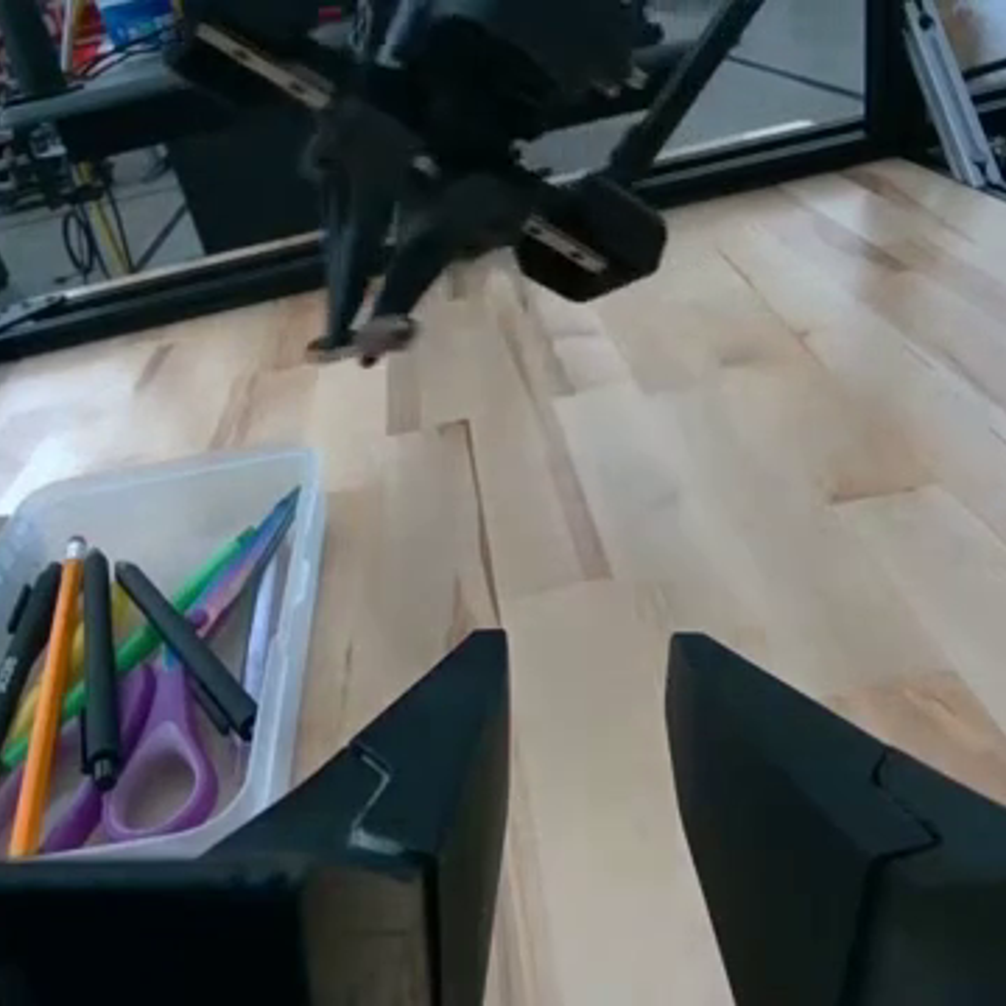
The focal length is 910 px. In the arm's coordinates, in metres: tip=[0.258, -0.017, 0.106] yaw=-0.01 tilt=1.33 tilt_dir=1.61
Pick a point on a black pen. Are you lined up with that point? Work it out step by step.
Black pen: at (4, 688)
Spot straight below the gripper: below the image
Offset right in the image: about -0.215 m
Offset up in the image: about 0.148 m
Image right, in the arm's axes = (cos(yaw), sin(yaw)) = (cos(-0.01), sin(-0.01)) = (1.000, -0.010)
Image up, in the arm's axes = (-sin(yaw), cos(yaw)) = (0.010, 1.000)
Move = offset right * image right + offset up * image up = -0.215 * (1.000, -0.010) + 0.148 * (0.010, 1.000) = (-0.214, 0.150) m
Target = tip + move = (0.258, -0.017) + (-0.214, 0.150) = (0.044, 0.133) m
Length of the move = sqrt((-0.214)^2 + 0.150^2) = 0.261 m
Lined up (within 0.02 m)? 0.261 >= 0.02, so no
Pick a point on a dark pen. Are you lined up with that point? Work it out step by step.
Dark pen: at (227, 702)
Spot straight below the gripper: below the image
Offset right in the image: about -0.127 m
Offset up in the image: about 0.129 m
Image right, in the arm's axes = (cos(yaw), sin(yaw)) = (cos(-0.01), sin(-0.01)) = (1.000, -0.010)
Image up, in the arm's axes = (-sin(yaw), cos(yaw)) = (0.010, 1.000)
Move = offset right * image right + offset up * image up = -0.127 * (1.000, -0.010) + 0.129 * (0.010, 1.000) = (-0.126, 0.130) m
Target = tip + move = (0.258, -0.017) + (-0.126, 0.130) = (0.132, 0.113) m
Length of the move = sqrt((-0.126)^2 + 0.130^2) = 0.181 m
Lined up (within 0.02 m)? 0.181 >= 0.02, so no
